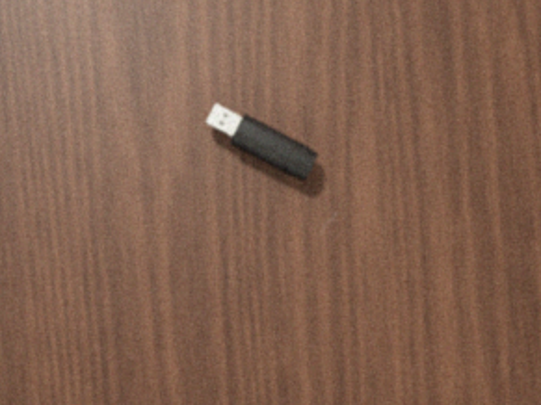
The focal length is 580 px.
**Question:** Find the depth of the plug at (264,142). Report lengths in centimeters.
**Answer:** 23.1 cm

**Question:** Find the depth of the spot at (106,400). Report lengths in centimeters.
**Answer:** 22.4 cm

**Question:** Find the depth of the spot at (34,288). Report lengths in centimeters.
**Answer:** 22.9 cm

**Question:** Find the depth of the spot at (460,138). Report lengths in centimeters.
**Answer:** 24.6 cm

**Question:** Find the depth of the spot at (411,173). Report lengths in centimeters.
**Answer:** 24.3 cm

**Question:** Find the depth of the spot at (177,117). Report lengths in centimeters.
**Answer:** 24.2 cm

